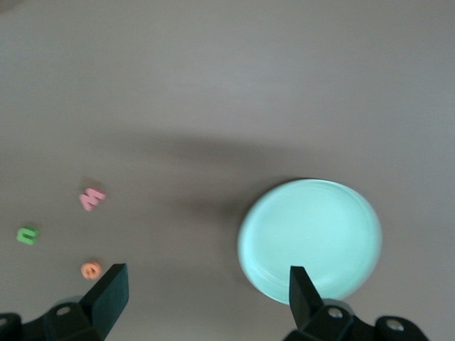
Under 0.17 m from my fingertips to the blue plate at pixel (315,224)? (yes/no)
no
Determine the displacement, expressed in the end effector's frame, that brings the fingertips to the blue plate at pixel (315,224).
right: 0.141 m, then down: 0.047 m, then forward: 0.240 m
